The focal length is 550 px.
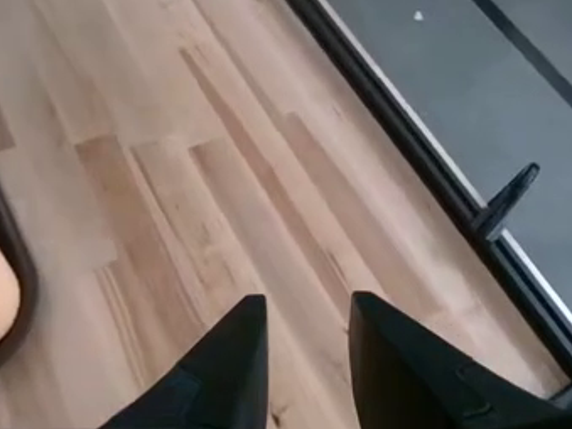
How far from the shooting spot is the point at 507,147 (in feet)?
5.709

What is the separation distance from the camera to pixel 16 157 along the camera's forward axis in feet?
1.509

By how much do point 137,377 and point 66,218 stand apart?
145 mm

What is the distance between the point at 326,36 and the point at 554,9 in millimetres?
1905

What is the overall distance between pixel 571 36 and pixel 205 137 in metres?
1.994

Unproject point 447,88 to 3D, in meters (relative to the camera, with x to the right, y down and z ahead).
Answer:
(0.523, -0.408, 1.817)

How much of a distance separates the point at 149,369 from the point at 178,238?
0.109m

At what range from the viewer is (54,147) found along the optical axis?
0.471m

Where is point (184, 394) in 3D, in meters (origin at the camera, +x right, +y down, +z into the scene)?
(-0.012, 0.021, 0.064)

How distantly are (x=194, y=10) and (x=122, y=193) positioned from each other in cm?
23.3

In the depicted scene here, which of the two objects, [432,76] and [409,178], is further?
[432,76]

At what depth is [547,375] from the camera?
1.498 feet

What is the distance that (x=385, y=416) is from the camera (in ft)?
0.272

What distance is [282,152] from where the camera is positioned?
51.2 centimetres

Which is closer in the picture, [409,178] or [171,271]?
[171,271]

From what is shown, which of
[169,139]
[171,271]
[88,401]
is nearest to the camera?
[88,401]

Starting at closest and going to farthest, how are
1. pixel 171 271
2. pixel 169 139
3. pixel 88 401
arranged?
pixel 88 401
pixel 171 271
pixel 169 139

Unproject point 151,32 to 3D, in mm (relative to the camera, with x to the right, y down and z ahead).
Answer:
(-139, -186, 554)

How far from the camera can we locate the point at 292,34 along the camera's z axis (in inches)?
23.04

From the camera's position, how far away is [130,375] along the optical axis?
394 millimetres

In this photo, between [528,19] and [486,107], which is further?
[528,19]

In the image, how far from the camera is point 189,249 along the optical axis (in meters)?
0.450

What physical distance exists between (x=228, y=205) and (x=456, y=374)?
1.356ft
